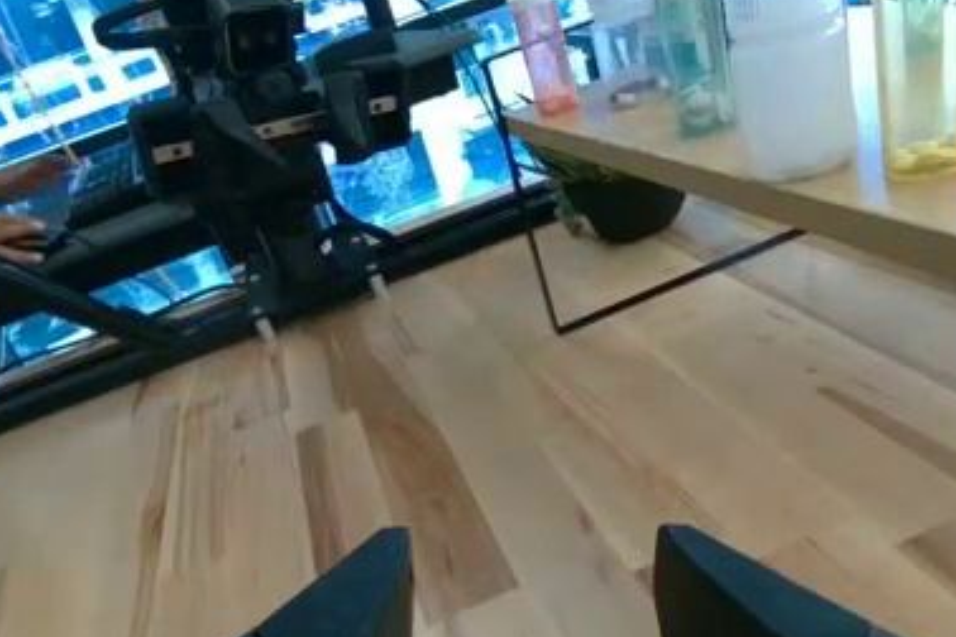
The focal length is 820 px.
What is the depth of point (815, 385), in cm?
42.1
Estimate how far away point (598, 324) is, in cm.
55.2
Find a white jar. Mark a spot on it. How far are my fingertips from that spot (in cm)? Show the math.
Where the fingertips would meet: at (547, 556), depth ≈ 10.9 cm
White jar: at (810, 155), depth ≈ 25.0 cm
Forward = object depth - fingertip depth = 25.0 - 10.9 = 14.1 cm
Right of the fingertips ≈ 9.4 cm
Down from the fingertips ≈ -9.9 cm
Distance = sqrt(forward^2 + right^2 + down^2) = sqrt(14.1^2 + 9.4^2 + (-9.9)^2) = 19.6 cm
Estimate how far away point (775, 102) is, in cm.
24.7
